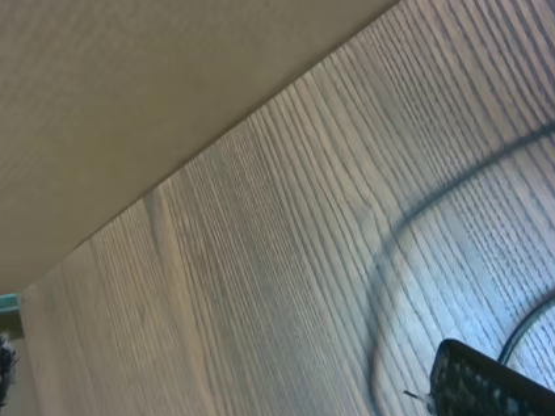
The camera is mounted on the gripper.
Which is closer to the camera if you compare the surface at (377,328) and the surface at (231,219)?

the surface at (377,328)

Quick one: depth of the surface at (218,239)?

15.5 inches

Say how far the surface at (231,219) is from the surface at (218,239).

1.0 inches

Looking at this photo, what's the depth of the surface at (30,45)?

7.7 inches

what is distance between the surface at (218,373) and the surface at (30,45)

12.6 inches

